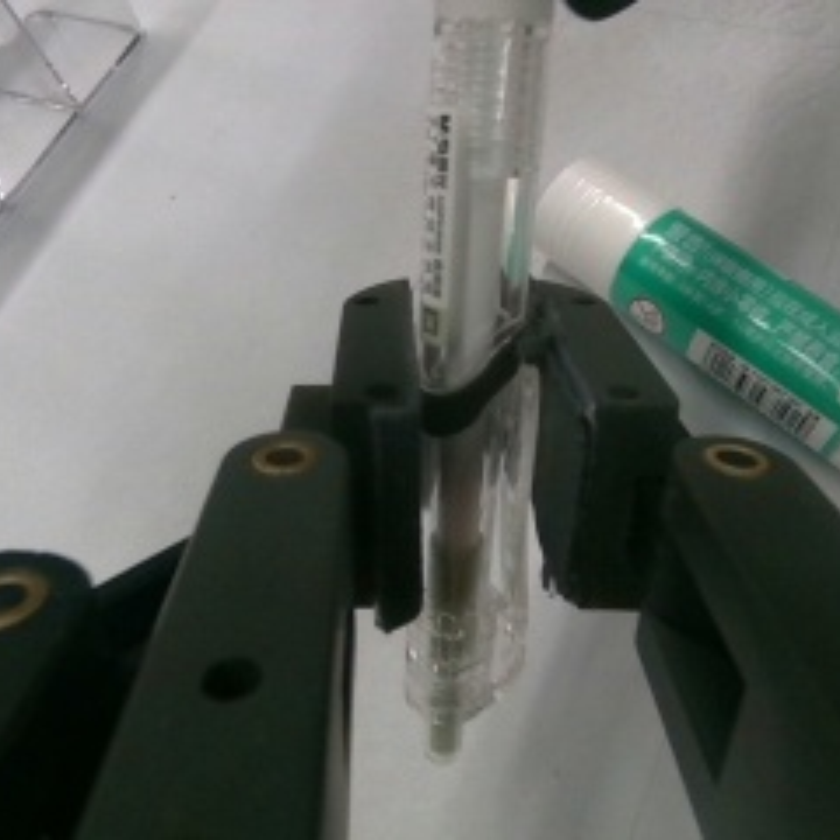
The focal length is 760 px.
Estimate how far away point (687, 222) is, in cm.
16.2
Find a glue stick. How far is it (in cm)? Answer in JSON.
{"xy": [796, 358], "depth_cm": 14.5}
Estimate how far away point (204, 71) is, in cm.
25.4
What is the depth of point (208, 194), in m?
0.23
